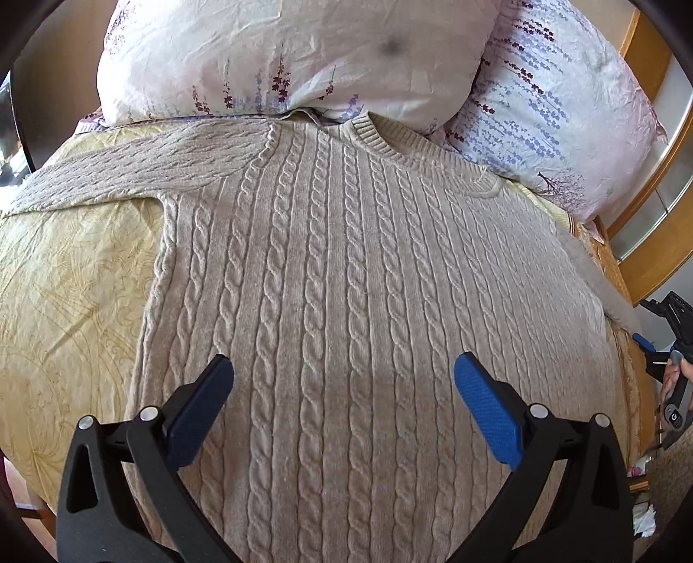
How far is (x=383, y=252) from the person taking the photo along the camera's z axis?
20.3 cm

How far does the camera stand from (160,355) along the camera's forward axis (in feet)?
0.382

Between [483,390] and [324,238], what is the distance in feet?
0.485

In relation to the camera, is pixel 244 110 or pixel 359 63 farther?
pixel 244 110

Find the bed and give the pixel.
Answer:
(65,282)

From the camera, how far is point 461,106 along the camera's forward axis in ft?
0.952

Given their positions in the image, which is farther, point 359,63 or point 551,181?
point 551,181

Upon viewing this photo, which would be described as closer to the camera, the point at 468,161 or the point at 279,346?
the point at 279,346

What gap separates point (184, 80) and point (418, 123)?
29.9 centimetres

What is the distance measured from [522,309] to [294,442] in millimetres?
223

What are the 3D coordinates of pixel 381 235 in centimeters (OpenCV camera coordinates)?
(3.0, -3.8, 21.3)

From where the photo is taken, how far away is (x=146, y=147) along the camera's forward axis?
0.697 ft

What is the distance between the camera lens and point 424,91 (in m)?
0.253

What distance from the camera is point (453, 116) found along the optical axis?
13.21 inches

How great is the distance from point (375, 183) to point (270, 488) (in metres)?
0.262

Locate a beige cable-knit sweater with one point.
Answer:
(347, 260)

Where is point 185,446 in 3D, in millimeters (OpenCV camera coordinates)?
(-50, 51, 61)

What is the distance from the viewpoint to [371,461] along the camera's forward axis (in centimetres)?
12.1

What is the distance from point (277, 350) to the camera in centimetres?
14.2
